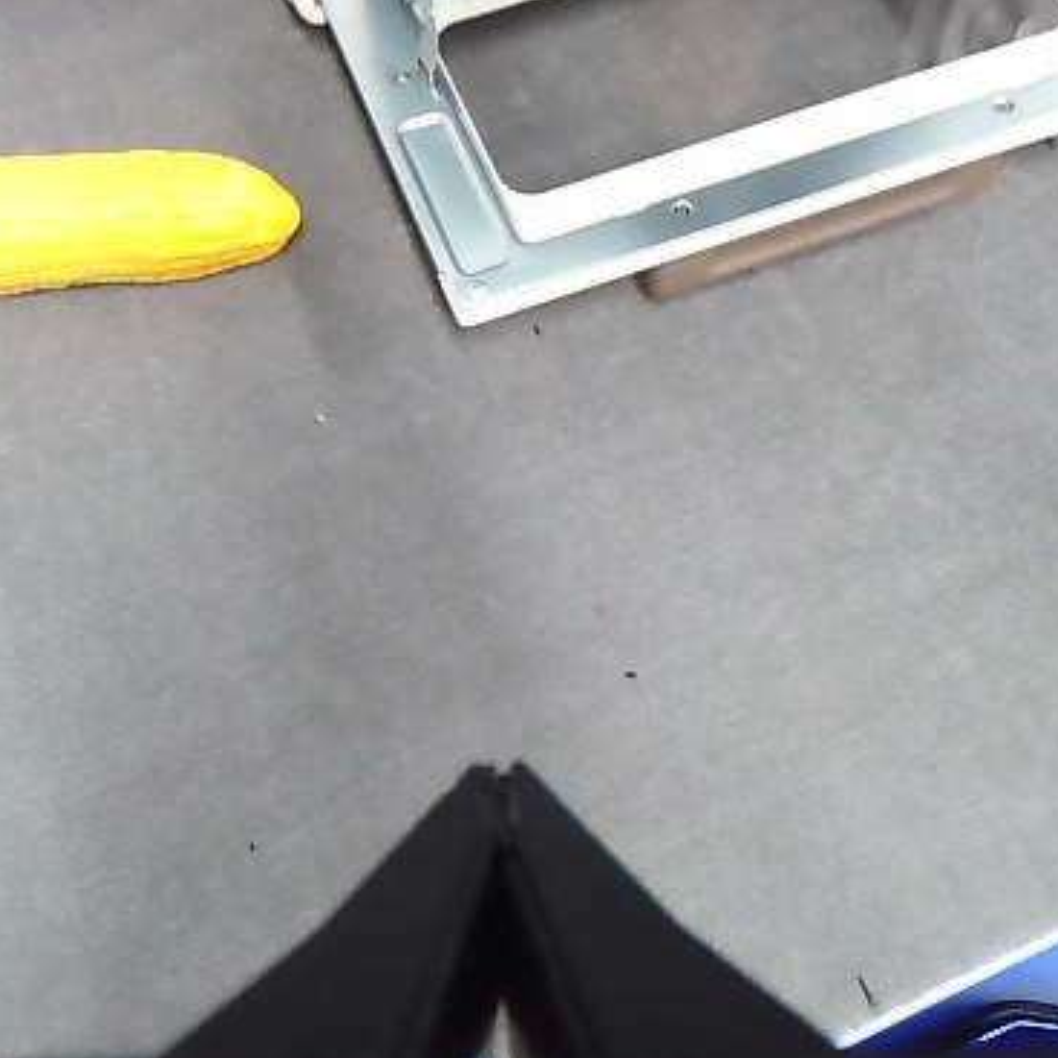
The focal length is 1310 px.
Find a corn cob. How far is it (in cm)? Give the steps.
Location: (96, 220)
Opposite edges: (96, 150), (102, 283)
Span in pixels = sqrt((102 - 96)**2 + (283 - 150)**2) = 133 px
True span ~ 4.6 cm
Distance = focal length * true span / span in pixels = 1310 * 4.6 / 133 = 45.3 cm
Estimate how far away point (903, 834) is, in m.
0.407
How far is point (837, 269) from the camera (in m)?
0.487
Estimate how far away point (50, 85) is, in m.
0.526
